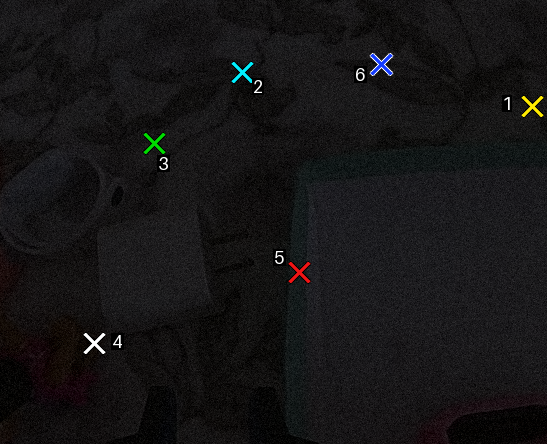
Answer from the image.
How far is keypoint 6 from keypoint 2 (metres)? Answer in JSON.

{"value_m": 0.069}

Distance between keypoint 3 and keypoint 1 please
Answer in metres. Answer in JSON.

{"value_m": 0.183}

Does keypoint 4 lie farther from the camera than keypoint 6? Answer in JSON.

{"value": false}

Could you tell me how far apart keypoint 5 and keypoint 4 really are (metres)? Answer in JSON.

{"value_m": 0.091}

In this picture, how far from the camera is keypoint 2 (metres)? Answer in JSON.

{"value_m": 0.232}

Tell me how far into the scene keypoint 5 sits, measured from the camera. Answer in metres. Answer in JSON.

{"value_m": 0.155}

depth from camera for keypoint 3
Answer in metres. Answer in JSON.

{"value_m": 0.223}

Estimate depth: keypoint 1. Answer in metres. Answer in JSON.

{"value_m": 0.197}

